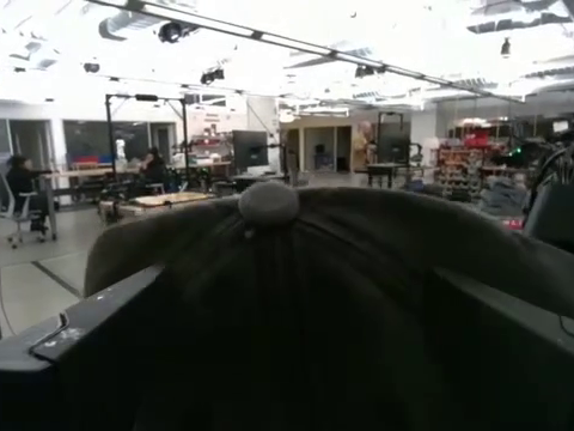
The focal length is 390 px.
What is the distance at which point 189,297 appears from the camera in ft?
0.327

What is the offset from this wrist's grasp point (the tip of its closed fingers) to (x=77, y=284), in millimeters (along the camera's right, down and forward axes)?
(-2051, 650, 3560)

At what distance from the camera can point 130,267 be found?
0.335 ft

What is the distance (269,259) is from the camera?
0.330ft

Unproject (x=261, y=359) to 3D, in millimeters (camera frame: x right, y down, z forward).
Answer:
(-7, 37, 99)

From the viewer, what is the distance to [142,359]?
0.082m

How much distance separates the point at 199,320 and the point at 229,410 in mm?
24

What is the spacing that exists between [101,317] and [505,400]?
3.20 inches

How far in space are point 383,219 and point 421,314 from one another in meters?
0.026

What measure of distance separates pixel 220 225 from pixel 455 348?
6.6 centimetres

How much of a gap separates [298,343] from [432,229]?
4.6 cm

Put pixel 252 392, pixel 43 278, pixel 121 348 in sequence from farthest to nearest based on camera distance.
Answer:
pixel 43 278, pixel 252 392, pixel 121 348

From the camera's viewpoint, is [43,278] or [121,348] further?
[43,278]

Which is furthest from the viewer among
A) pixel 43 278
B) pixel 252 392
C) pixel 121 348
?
pixel 43 278

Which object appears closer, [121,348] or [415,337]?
[121,348]

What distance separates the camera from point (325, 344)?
98mm

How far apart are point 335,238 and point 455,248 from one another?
0.102 feet

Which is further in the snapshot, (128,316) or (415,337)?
(415,337)

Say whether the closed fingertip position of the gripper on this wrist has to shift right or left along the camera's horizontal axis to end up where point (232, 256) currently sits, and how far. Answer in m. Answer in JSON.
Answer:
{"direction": "left", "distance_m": 0.020}

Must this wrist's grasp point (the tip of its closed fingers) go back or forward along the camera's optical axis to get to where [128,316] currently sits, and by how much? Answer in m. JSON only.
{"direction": "back", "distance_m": 0.035}

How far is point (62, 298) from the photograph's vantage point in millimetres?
3371

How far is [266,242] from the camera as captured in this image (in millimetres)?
102

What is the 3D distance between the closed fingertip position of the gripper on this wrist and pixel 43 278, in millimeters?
4481

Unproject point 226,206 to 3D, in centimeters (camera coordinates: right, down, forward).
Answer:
(-1.7, -0.2, 10.5)

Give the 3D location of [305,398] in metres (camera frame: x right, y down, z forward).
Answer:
(0.005, 0.046, 0.098)

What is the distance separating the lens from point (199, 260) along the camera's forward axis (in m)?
0.102

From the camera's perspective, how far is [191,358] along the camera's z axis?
9.8cm
